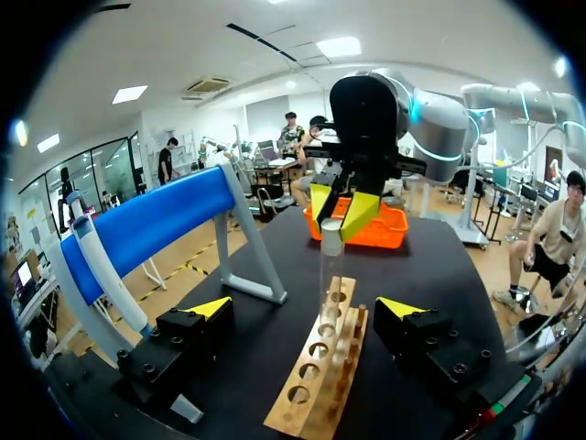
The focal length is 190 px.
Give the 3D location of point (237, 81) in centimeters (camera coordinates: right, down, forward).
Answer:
(-139.6, -320.2, 313.7)

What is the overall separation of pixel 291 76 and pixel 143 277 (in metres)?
4.328

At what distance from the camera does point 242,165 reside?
2778 mm

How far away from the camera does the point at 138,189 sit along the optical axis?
3.935 metres

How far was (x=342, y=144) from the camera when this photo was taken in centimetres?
19.5

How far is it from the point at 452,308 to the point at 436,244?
26.2cm

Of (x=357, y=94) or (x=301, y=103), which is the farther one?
(x=301, y=103)

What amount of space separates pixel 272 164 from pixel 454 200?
3587mm

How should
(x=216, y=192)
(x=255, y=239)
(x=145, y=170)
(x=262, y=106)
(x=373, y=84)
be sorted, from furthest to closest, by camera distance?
1. (x=262, y=106)
2. (x=145, y=170)
3. (x=255, y=239)
4. (x=216, y=192)
5. (x=373, y=84)

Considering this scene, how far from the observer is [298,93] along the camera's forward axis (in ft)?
15.123

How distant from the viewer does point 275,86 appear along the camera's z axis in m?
3.777

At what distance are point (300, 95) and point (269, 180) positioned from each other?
124.62 inches

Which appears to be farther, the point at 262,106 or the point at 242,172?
the point at 262,106

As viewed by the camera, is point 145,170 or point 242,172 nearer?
point 242,172

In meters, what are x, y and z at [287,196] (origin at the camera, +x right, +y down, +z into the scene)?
(-0.141, -0.304, 1.807)

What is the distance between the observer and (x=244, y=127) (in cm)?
570.5

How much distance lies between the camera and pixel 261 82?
10.744ft

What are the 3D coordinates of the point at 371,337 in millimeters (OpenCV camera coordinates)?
(115, 181, 273)

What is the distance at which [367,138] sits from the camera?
18.0 centimetres

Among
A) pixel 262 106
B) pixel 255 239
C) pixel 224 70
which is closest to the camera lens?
pixel 255 239

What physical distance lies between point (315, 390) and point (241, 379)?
0.479ft

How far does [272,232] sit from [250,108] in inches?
249.19

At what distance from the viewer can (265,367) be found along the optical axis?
24.1 cm
